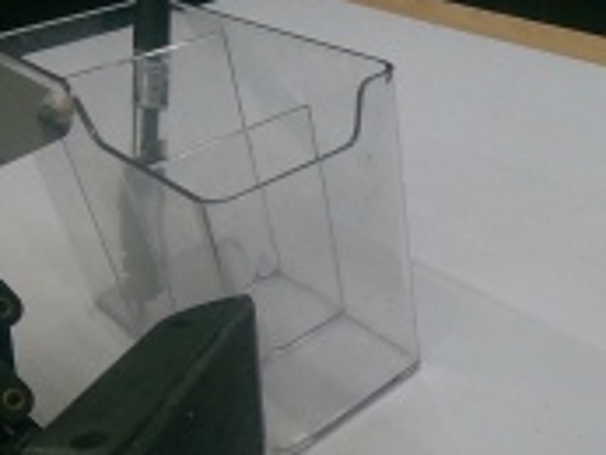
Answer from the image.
20 cm — is the point at (134, 260) closer than that to the camera? Answer: nope
What's the distance from my viewpoint to the point at (555, 264)? Answer: approximately 28.7 cm
Compare the point at (145, 47) with the point at (180, 295): which one is closer to the camera? Answer: the point at (180, 295)
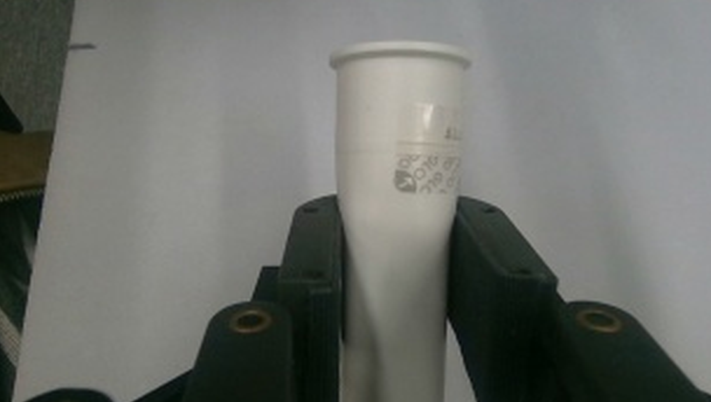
5 cm — is the point at (445, 78) closer than that to the camera? Answer: nope
What's the distance from my viewpoint to the point at (433, 328)? Answer: approximately 9.1 cm
Compare the point at (57, 232) with the point at (443, 118): which one is closer to the camera? Answer: the point at (443, 118)
